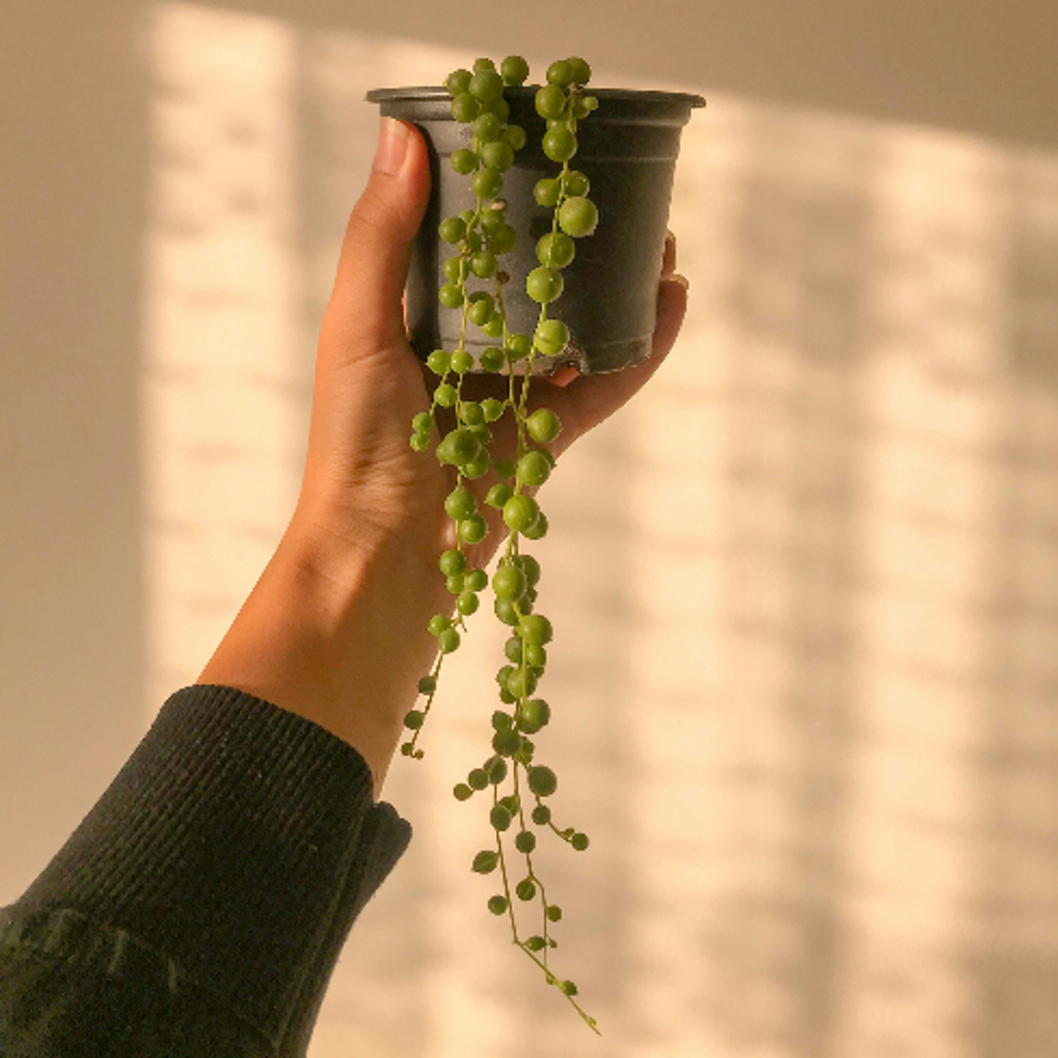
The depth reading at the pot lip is 44.9 cm.
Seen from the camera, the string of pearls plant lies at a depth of 43.6 cm.
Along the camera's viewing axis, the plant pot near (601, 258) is 47.4 cm out.
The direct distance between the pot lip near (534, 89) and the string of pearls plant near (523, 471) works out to 10.9 cm.
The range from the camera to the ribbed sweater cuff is 46.1 cm.
